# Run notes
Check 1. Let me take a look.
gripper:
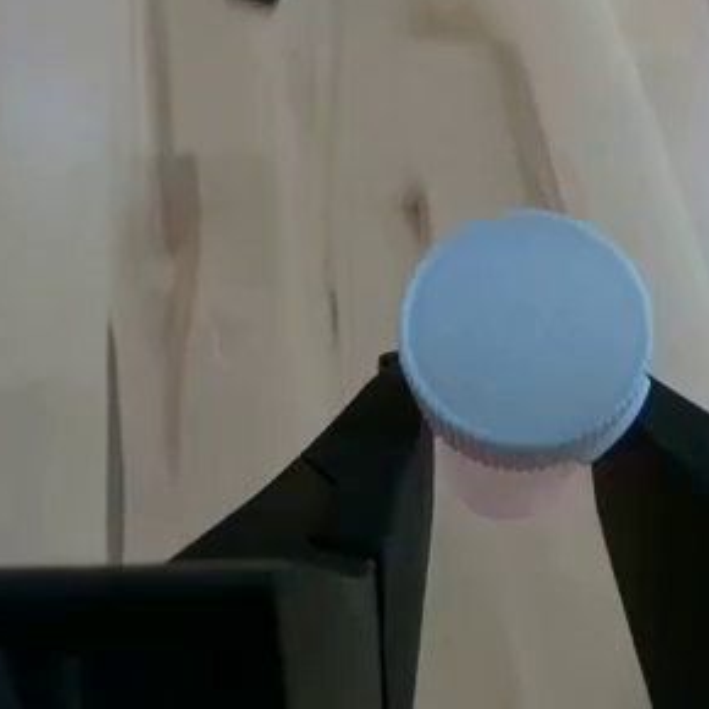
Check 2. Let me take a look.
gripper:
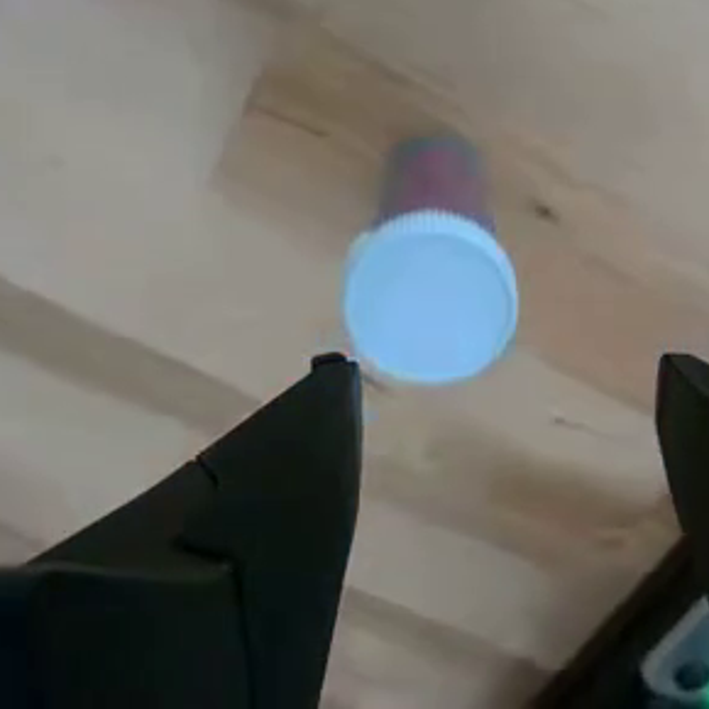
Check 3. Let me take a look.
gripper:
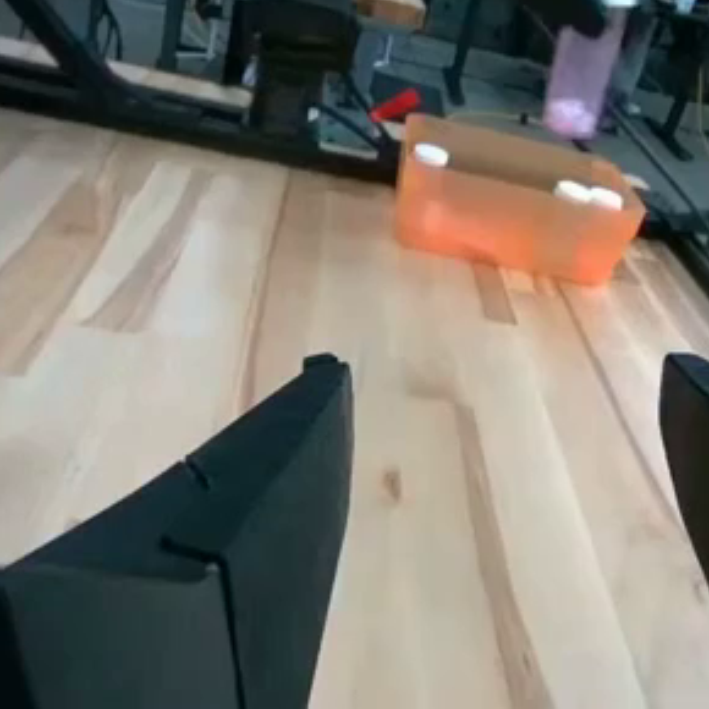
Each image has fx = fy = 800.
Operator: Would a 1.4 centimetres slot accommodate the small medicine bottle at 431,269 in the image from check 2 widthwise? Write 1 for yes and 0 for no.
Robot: 0
